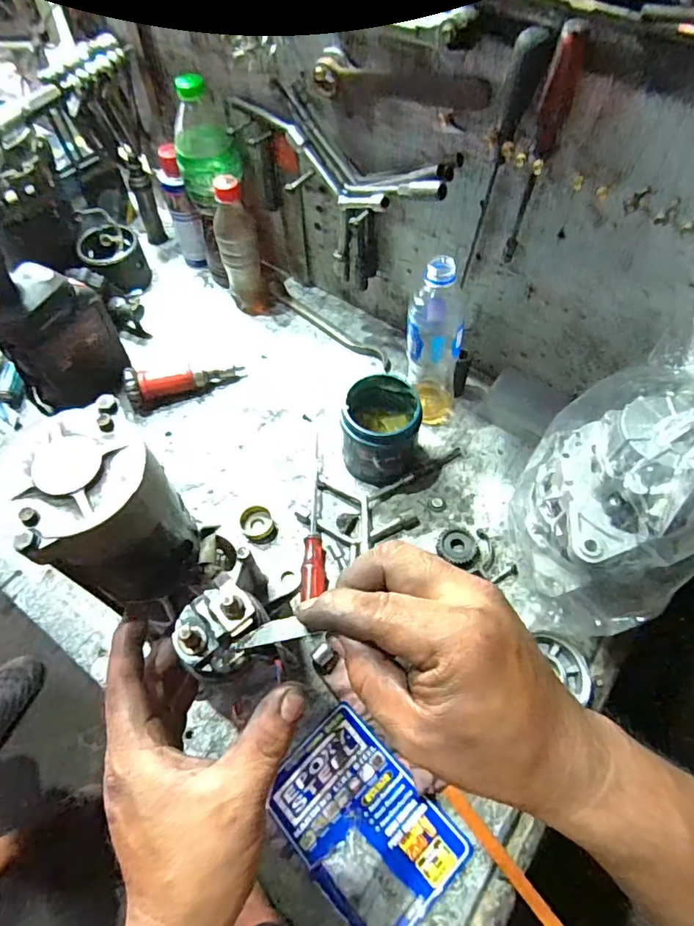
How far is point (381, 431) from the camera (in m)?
0.571
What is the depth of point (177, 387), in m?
0.675
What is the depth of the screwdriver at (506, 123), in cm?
49.9
